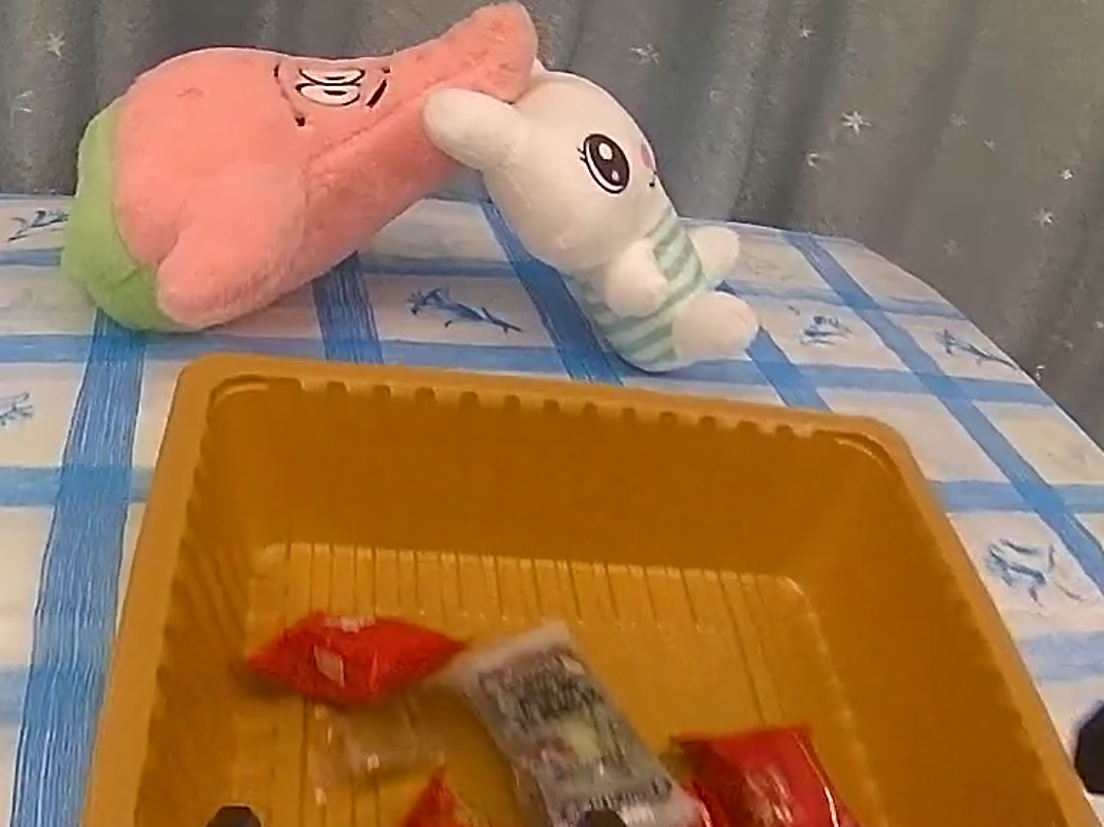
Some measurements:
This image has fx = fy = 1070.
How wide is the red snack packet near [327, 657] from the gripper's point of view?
2.7 centimeters
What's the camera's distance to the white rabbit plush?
44.6 centimeters
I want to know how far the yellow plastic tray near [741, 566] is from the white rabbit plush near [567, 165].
19.1 centimeters
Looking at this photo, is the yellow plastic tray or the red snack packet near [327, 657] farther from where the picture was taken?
the yellow plastic tray
